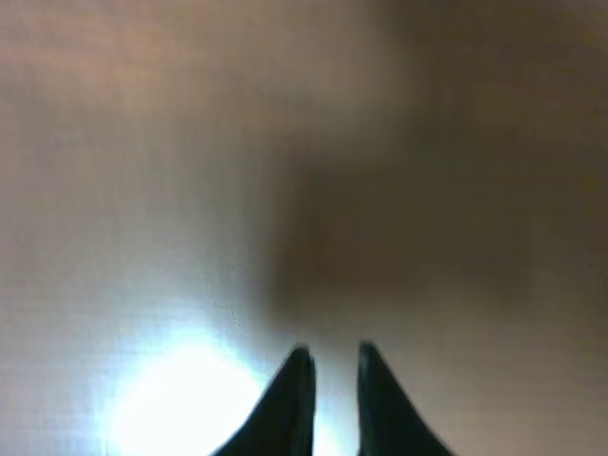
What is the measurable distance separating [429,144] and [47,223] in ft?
0.40

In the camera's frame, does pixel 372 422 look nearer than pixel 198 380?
Yes

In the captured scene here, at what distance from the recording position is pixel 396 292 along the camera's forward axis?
5.27 inches

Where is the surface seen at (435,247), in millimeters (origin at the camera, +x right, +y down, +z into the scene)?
(42, 6, 134)

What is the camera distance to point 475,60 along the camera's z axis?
0.438 ft

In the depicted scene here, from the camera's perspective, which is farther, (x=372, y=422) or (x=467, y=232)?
(x=467, y=232)

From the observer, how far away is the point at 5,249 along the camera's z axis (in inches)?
5.26

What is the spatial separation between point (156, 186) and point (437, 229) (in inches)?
3.50

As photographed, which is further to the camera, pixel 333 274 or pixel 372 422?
pixel 333 274

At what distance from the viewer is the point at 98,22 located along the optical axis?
0.13 meters

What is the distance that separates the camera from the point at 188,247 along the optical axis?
134mm

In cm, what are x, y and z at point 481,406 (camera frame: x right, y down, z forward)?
(5.8, 5.8, 13.4)

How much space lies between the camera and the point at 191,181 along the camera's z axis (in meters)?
0.13

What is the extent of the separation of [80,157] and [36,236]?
2.8cm

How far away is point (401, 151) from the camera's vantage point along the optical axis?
134mm

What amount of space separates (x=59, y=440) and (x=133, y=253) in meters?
0.06

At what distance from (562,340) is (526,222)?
1.60 inches

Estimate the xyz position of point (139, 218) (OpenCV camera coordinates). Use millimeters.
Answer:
(-50, -3, 134)

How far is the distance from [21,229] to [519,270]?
157mm

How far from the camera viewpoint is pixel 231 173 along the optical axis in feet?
0.44

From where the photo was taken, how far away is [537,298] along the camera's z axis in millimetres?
134
